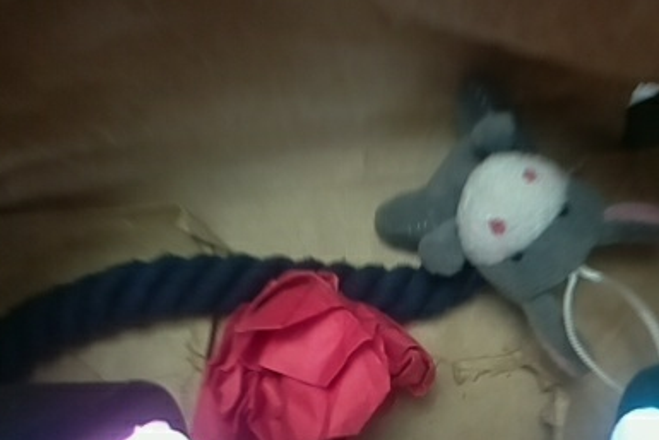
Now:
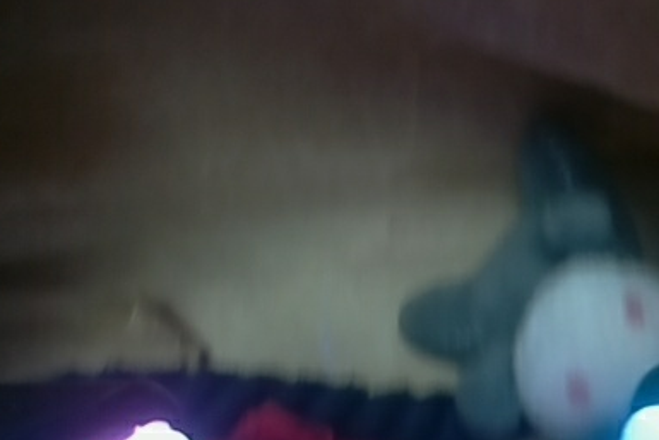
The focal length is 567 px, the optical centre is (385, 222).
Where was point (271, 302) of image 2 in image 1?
[278, 214]
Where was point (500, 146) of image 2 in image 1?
[442, 96]
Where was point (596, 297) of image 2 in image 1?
[505, 168]
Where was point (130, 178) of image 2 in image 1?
[173, 122]
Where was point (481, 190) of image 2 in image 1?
[430, 130]
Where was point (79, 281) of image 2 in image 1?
[129, 205]
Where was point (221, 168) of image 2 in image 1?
[240, 114]
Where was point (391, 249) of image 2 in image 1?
[366, 173]
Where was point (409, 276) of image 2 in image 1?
[380, 192]
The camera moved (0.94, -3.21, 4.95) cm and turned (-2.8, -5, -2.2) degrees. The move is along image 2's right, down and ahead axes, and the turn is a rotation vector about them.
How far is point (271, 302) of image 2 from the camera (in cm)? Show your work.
Same point in image 1: (278, 214)
Lens distortion: small
Corrected for the turn = (278, 214) rotated by (2.8, 5, 2.2) degrees = (329, 183)
Disparity in y = 183 - 302 = -119 px
Pixels from centre = 183 - 222 = -39 px
Depth = (focal length * move down - pixels from centre * move ahead) / disparity = (567 * (-3.21) - (-39) * 4.95) / (-119) = (-1820.07 - (-193.05)) / (-119) = -1627.02 / (-119) = 13.7 cm
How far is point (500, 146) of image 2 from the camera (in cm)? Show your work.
Same point in image 1: (442, 96)
Lens distortion: small
Corrected for the turn = (442, 96) rotated by (2.8, 5, 2.2) degrees = (499, 68)
Disparity in y = 68 - 146 = -78 px
Pixels from centre = 68 - 222 = -154 px
Depth = (focal length * move down - pixels from centre * move ahead) / disparity = (567 * (-3.21) - (-154) * 4.95) / (-78) = (-1820.07 - (-762.3)) / (-78) = -1057.77 / (-78) = 13.6 cm
